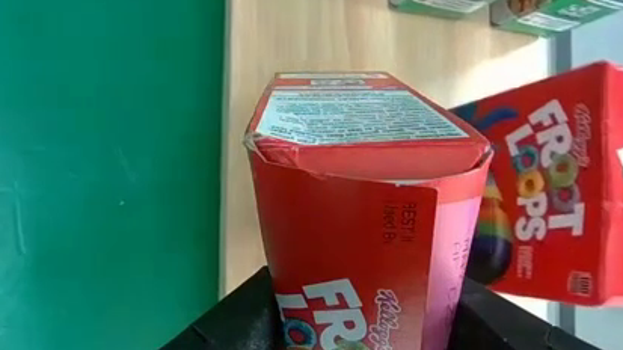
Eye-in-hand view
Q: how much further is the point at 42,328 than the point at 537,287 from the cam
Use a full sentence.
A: Along the optical axis, the point at 42,328 lies beyond the point at 537,287 by 6.2 cm.
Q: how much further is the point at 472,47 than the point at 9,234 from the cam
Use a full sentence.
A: Along the optical axis, the point at 472,47 lies beyond the point at 9,234 by 6.0 cm.
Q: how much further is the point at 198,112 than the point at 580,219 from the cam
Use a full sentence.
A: Along the optical axis, the point at 198,112 lies beyond the point at 580,219 by 10.9 cm.
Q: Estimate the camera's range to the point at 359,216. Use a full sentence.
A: The camera sees the point at 359,216 at a depth of 7.6 cm.
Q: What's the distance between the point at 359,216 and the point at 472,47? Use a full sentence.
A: The distance separating the point at 359,216 and the point at 472,47 is roughly 22.7 cm.
